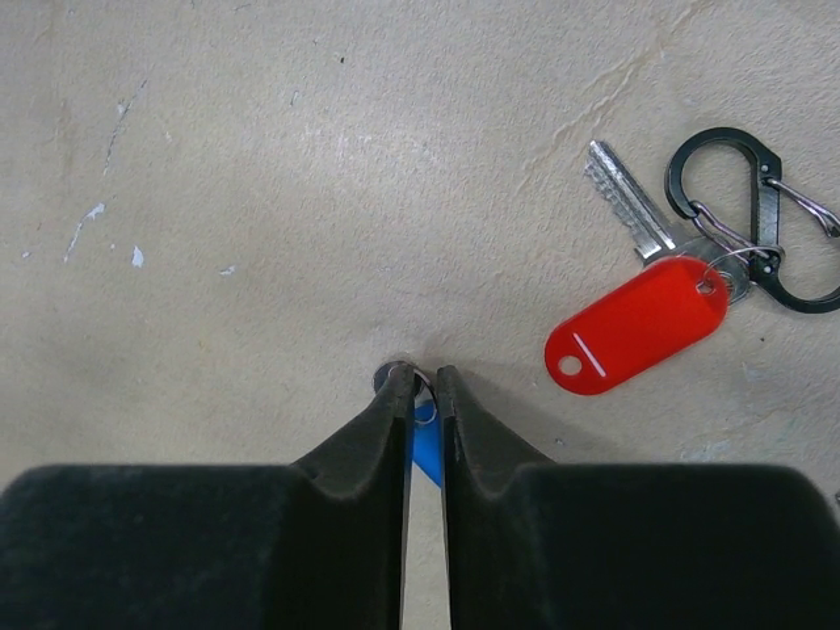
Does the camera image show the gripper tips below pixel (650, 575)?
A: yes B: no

B

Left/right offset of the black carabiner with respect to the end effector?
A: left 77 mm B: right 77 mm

B

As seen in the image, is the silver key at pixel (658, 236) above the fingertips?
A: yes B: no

A

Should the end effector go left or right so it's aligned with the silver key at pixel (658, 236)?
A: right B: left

A

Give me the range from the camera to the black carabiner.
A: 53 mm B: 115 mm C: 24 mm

B

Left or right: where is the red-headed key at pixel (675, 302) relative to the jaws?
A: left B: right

B

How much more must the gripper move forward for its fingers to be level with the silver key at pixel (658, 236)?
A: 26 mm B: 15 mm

B

